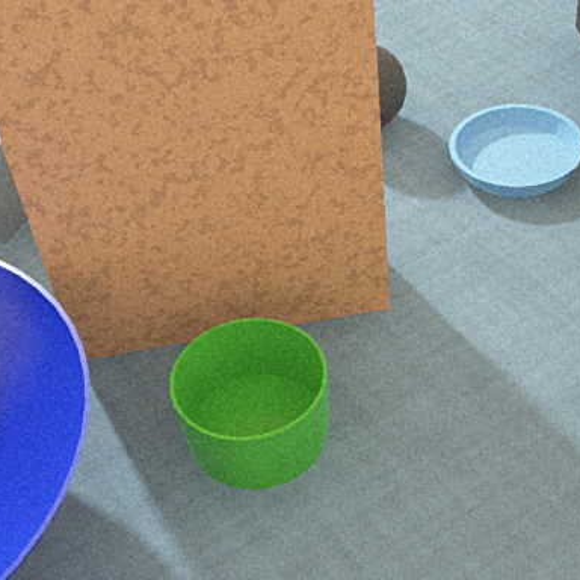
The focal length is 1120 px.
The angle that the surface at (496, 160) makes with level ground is 0 deg.
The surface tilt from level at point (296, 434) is 88 deg.
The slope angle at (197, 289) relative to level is 90 deg.
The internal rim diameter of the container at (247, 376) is 5.1 cm.
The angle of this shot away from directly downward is 45 deg.
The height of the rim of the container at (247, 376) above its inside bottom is 2.7 cm.
